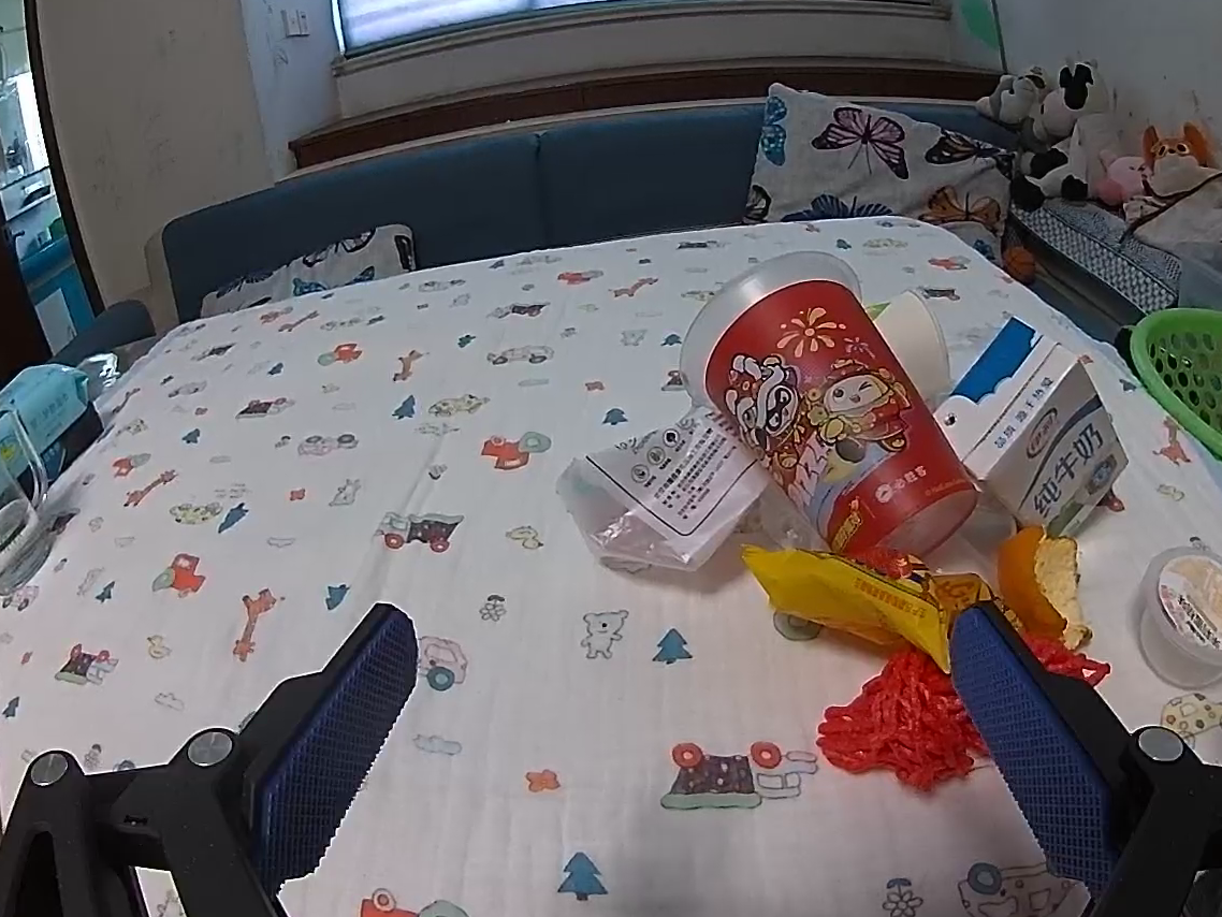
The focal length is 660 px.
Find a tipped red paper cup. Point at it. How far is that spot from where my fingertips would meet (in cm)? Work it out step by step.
Where the fingertips would meet: at (676, 596), depth ~ 13.1 cm
Tipped red paper cup: at (826, 424), depth ~ 23.0 cm
Forward = object depth - fingertip depth = 23.0 - 13.1 = 9.9 cm
Right of the fingertips ~ 5.3 cm
Down from the fingertips ~ -3.5 cm
Straight-line distance = sqrt(forward**2 + right**2 + down**2) = sqrt(9.9**2 + 5.3**2 + (-3.5)**2) = 11.8 cm
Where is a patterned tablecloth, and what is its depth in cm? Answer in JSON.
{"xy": [466, 510], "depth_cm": 36.1}
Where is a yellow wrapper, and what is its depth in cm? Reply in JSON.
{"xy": [853, 591], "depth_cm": 20.6}
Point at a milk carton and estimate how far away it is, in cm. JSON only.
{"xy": [1041, 435], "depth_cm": 23.3}
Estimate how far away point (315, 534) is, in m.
0.350
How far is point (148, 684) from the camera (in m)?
0.248
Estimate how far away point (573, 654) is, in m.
0.275
